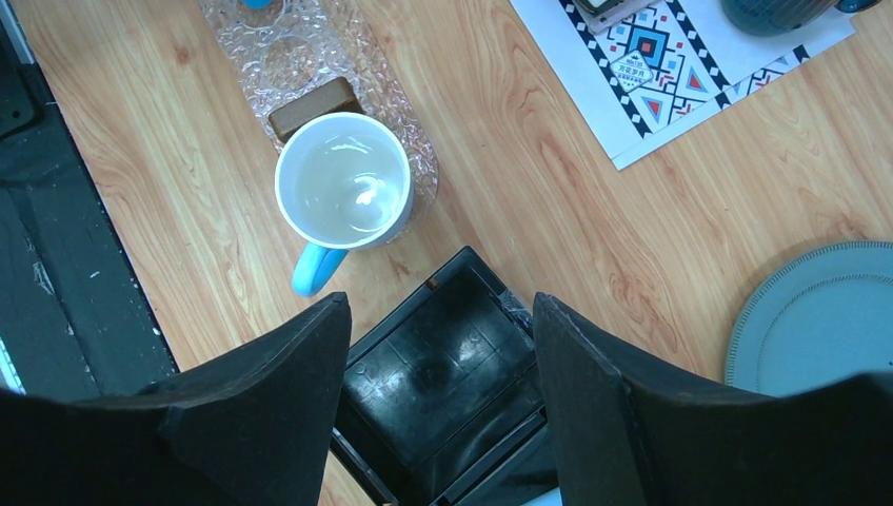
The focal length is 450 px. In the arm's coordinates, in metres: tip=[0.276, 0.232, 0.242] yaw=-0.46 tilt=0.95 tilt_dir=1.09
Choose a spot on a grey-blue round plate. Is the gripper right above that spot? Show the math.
Grey-blue round plate: at (813, 326)
Going straight down, the gripper lands at: (429, 295)
Gap right in the picture ≈ 0.308 m
Gap up in the picture ≈ -0.028 m
Picture right, in the arm's axes = (cos(yaw), sin(yaw)) = (cos(-0.46), sin(-0.46)) = (0.896, -0.444)
Picture up, in the arm's axes = (-sin(yaw), cos(yaw)) = (0.444, 0.896)
Move = gap right × picture right + gap up × picture up = 0.308 × (0.896, -0.444) + (-0.028) × (0.444, 0.896) = (0.264, -0.162) m
Target = tip + move = (0.276, 0.232) + (0.264, -0.162) = (0.540, 0.070) m
Distance to move = √(0.264² + (-0.162)²) = 0.310 m
Lined up (within 0.02 m)? 0.310 ≥ 0.02, so no
